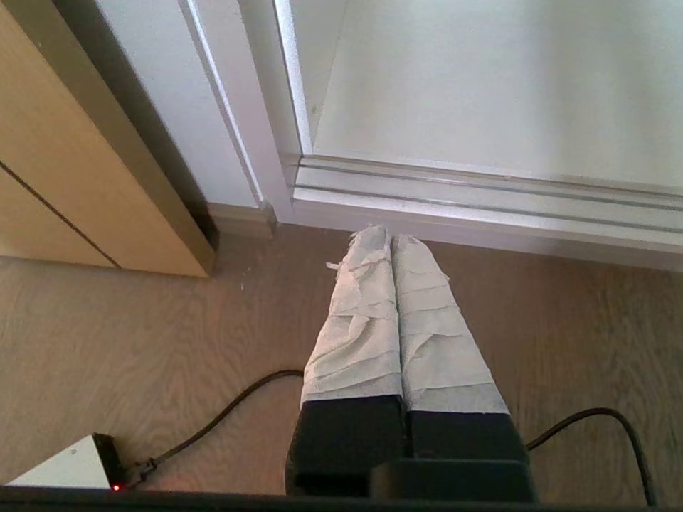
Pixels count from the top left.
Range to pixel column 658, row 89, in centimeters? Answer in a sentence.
Pixel column 658, row 89 lies at roughly 85.3 cm from the camera.
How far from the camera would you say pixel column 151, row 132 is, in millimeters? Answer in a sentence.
The distance from the camera to pixel column 151, row 132 is 613 mm.
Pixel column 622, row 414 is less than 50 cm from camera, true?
no
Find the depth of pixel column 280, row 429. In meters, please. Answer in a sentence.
Along the camera's viewing axis, pixel column 280, row 429 is 0.678 m out.
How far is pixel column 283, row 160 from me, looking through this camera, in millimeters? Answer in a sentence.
The camera is separated from pixel column 283, row 160 by 694 mm.
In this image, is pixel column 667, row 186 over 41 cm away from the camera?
yes
